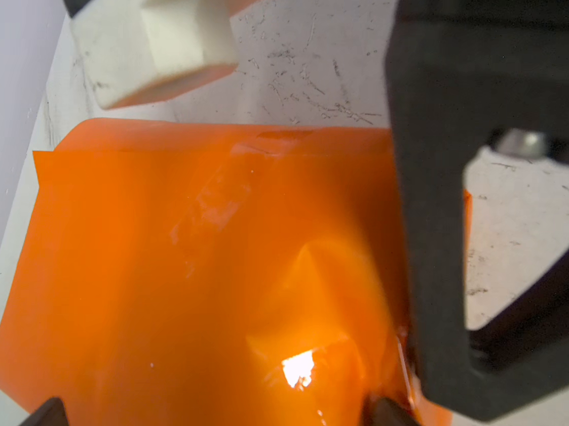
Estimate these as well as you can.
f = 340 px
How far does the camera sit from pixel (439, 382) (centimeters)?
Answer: About 8.7cm.
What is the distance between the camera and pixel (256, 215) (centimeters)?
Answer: That's 11.3cm.
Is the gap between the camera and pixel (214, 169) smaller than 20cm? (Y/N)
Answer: Y.
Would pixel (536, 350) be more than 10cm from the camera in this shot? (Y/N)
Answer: N.
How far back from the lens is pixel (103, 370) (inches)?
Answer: 4.9in or so.
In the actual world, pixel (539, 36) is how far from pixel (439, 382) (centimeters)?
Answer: About 7.0cm, straight-line.
